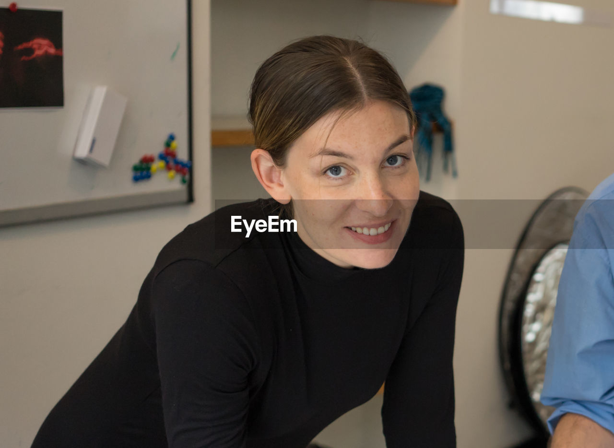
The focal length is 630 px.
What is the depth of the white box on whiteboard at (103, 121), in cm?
123.8
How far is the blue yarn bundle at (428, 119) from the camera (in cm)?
182.7
